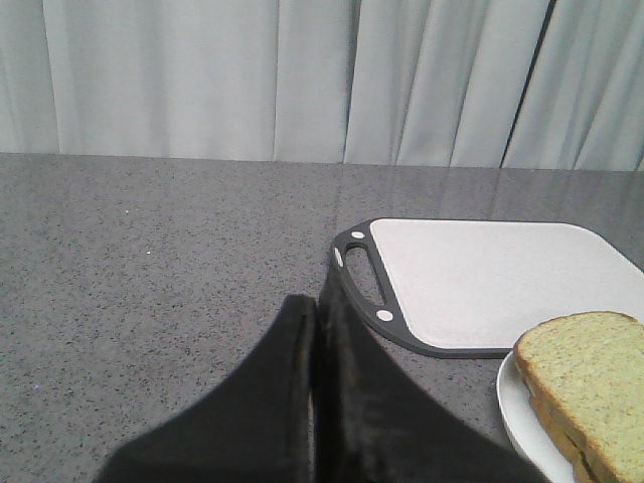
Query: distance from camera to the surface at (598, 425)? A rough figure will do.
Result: Roughly 12 inches.
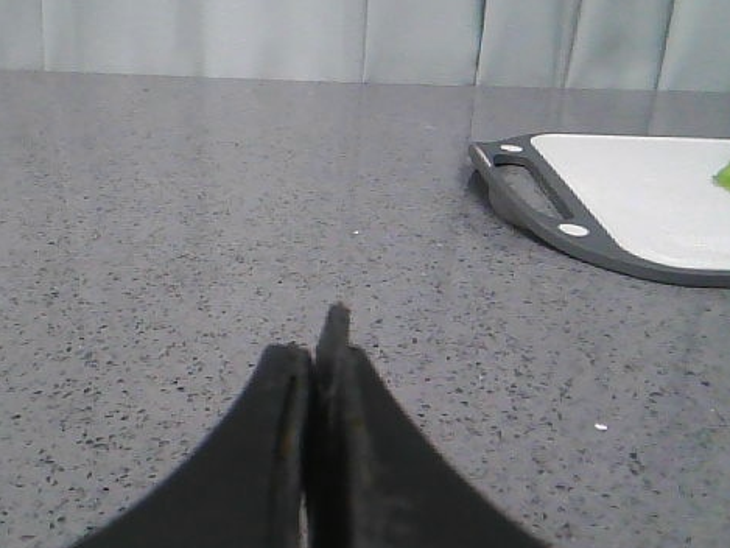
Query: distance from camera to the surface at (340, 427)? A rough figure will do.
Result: Roughly 4 inches.
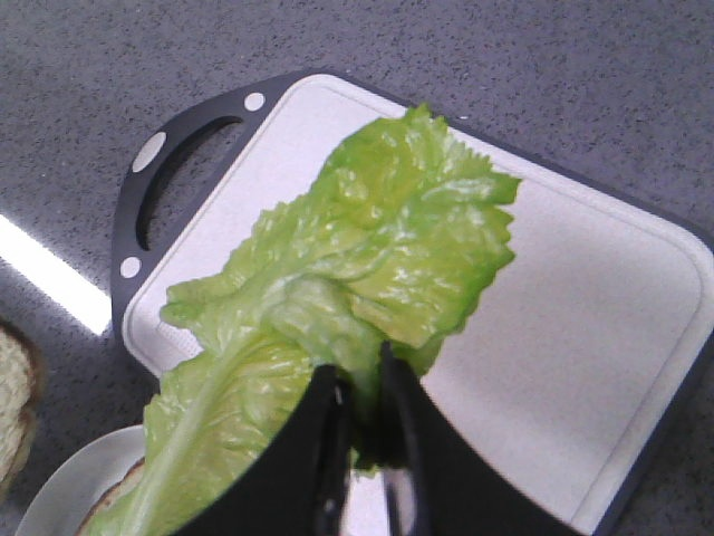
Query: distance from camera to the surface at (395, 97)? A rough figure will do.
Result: Roughly 14 inches.
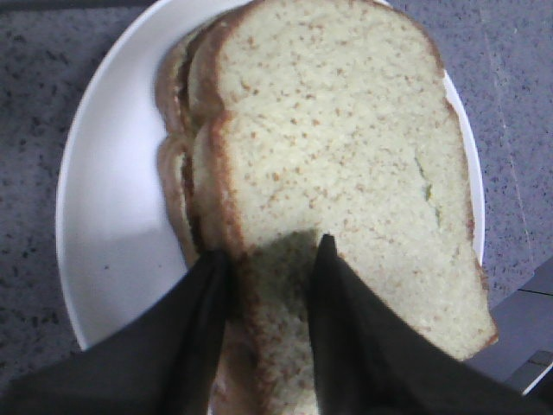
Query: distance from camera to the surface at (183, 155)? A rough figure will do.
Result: Roughly 5 inches.
